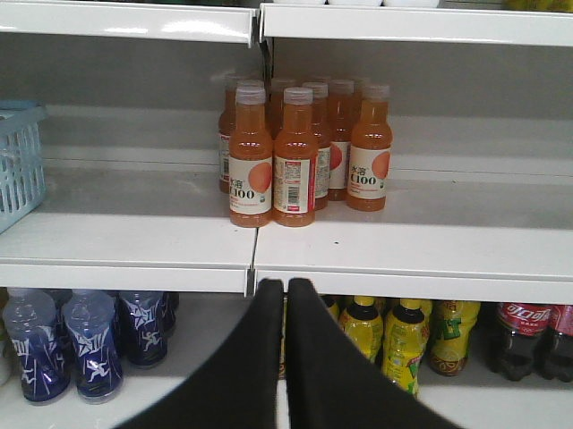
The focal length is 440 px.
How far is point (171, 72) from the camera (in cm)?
79.0
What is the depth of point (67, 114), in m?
0.822
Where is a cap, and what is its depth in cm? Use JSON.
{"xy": [297, 96], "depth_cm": 59.2}
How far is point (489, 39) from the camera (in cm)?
42.5
